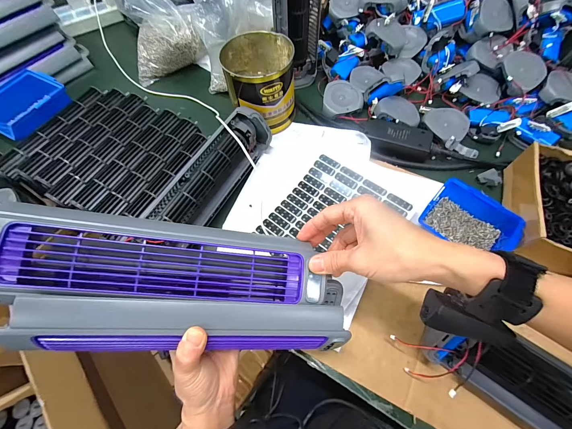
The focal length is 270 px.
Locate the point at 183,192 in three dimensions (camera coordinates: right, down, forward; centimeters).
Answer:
(-14.8, -3.2, 39.6)

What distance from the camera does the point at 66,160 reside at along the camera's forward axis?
17.68 inches

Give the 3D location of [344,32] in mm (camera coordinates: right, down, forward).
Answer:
(124, -385, 582)

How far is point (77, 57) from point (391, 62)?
663 mm

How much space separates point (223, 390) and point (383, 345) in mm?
196

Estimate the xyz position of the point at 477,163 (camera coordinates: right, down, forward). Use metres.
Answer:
(0.316, -0.084, 0.453)

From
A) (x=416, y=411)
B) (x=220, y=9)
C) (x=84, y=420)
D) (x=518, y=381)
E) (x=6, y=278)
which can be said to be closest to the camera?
(x=6, y=278)

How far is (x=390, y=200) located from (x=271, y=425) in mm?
412

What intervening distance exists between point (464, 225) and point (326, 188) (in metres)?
0.209

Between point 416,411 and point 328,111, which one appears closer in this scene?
point 416,411

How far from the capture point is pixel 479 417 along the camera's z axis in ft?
1.004

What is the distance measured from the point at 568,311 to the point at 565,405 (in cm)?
16.3

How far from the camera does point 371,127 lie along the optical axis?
0.477 metres

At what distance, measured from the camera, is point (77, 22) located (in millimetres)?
671

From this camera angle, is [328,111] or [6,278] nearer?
[6,278]

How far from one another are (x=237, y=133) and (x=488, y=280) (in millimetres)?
380

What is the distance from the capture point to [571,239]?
37.6cm

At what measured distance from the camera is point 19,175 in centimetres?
44.8

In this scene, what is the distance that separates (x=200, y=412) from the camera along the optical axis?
10.47 inches

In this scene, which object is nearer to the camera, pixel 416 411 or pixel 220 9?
pixel 416 411

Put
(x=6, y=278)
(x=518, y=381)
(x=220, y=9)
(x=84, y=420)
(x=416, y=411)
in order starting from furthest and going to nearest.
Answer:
(x=84, y=420), (x=220, y=9), (x=416, y=411), (x=518, y=381), (x=6, y=278)

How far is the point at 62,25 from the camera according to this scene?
653 millimetres

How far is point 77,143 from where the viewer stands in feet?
1.529
